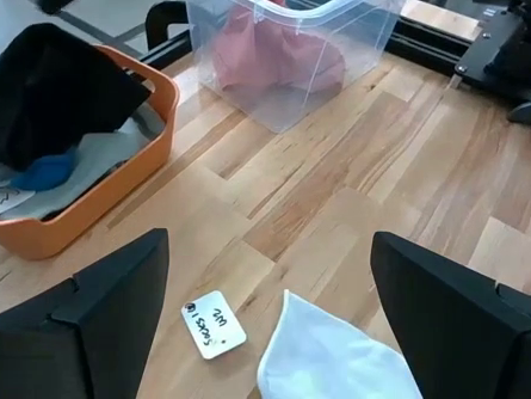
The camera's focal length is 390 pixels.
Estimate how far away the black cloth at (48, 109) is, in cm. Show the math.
True size ≈ 12.4 cm
Endpoints: (7, 165), (95, 48)
Size in pixels = √((95 - 7)² + (165 - 48)²) = 146 px
Distance = focal length × true size / size in pixels = 390 × 12.4 / 146 = 33.1 cm
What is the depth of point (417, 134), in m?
0.445
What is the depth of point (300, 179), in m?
0.396
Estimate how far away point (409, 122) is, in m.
0.457
